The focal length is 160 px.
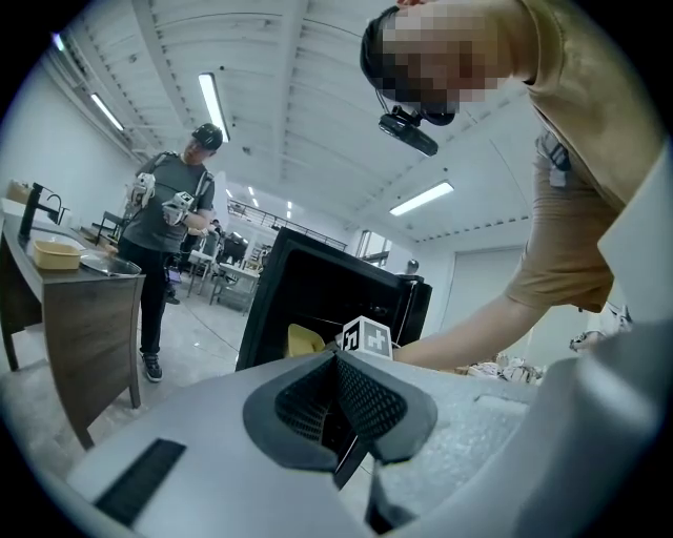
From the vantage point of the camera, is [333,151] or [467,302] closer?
[333,151]

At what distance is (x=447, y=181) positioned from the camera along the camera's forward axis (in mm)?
1615

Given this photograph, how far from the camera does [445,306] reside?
3.210 meters

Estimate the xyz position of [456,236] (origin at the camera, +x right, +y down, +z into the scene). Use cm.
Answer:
(274.7, -75.0, 313.0)

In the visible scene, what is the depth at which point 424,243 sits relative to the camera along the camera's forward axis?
3992mm

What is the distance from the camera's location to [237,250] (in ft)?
11.080

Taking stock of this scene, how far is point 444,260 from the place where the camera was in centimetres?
336.4

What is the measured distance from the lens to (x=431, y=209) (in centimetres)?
273.6

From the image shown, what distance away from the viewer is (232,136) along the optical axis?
6.719 ft

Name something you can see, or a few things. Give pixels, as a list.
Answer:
- dark fridge (317, 295)
- wooden table (74, 306)

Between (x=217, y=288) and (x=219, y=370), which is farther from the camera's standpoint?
(x=217, y=288)

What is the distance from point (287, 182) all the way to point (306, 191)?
1.574 ft

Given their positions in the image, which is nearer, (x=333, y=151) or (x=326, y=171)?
(x=333, y=151)

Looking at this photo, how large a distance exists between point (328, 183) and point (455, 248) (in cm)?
314.0

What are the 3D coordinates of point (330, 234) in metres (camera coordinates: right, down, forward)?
(-0.215, -1.128, 5.096)

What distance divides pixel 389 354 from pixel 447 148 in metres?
2.362

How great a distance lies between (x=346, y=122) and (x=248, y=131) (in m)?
1.688

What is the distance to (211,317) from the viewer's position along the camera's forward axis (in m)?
2.058
